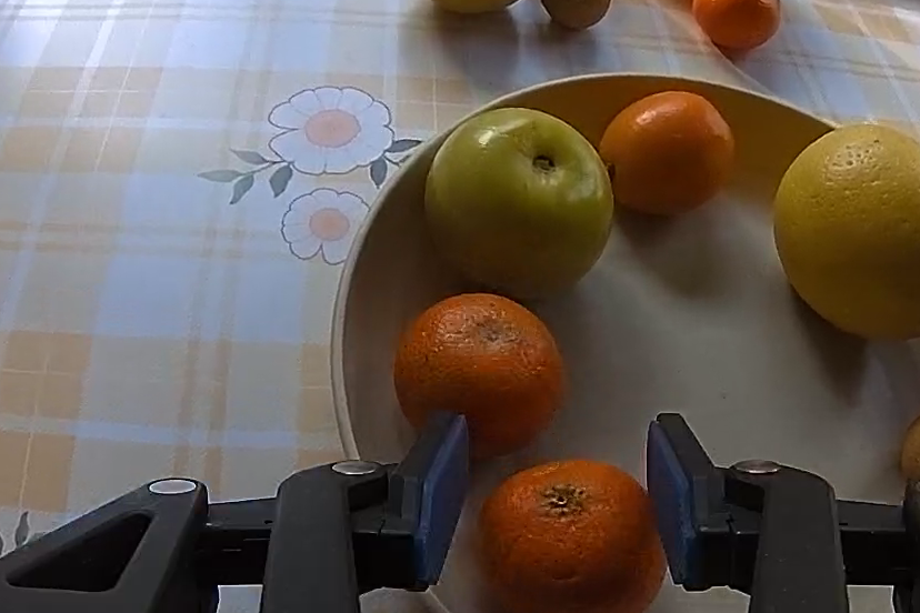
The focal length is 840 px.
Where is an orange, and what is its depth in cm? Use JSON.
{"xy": [669, 151], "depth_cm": 24.2}
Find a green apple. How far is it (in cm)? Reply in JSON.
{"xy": [519, 201], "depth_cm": 20.3}
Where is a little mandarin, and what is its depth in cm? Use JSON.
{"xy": [738, 3], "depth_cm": 31.6}
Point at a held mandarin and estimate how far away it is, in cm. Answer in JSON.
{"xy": [569, 545], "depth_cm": 13.3}
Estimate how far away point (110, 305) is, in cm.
20.4
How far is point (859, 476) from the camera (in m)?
0.214
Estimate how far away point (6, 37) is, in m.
0.259
